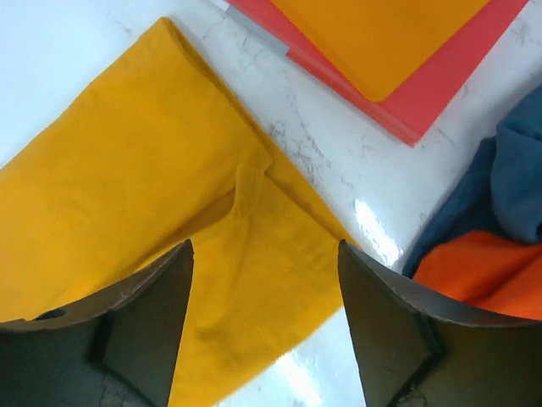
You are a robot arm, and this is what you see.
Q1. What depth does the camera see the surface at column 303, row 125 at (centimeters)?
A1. 20.1 cm

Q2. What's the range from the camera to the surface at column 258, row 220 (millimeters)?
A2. 206 mm

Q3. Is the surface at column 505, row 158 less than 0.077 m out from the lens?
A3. nope

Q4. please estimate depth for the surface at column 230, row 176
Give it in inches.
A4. 8.1 in

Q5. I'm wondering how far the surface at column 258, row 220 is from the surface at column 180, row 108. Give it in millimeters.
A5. 84 mm

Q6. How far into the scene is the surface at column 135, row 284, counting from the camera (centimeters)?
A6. 9.7 cm

